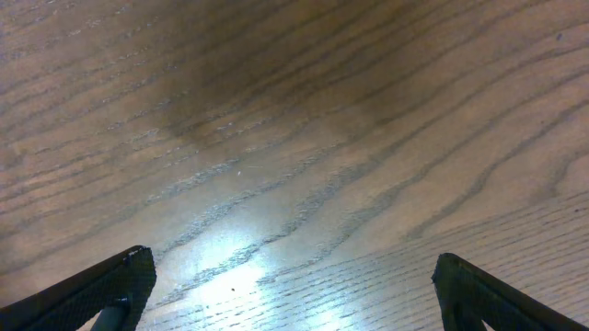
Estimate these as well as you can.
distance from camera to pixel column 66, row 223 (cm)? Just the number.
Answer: 14.9
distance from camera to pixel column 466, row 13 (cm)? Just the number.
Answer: 13.3
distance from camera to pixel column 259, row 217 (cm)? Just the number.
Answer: 15.0
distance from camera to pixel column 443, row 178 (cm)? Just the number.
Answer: 14.7
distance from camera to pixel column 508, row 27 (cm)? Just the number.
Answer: 13.4
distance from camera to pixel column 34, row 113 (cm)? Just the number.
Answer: 13.9
